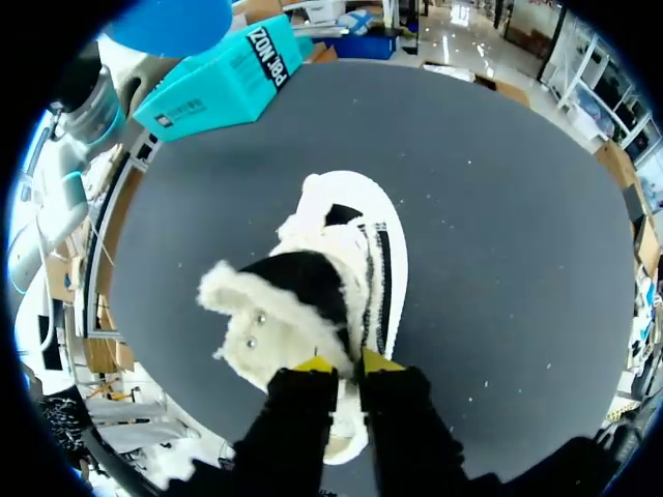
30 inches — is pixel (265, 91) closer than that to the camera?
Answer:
yes
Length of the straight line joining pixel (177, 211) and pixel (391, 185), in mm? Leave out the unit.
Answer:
340
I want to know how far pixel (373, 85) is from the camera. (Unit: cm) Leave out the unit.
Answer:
26.9
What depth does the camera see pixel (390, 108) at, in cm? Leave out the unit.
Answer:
25.2
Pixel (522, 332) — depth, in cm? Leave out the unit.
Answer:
17.0
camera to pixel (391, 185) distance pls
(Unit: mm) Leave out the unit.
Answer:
226
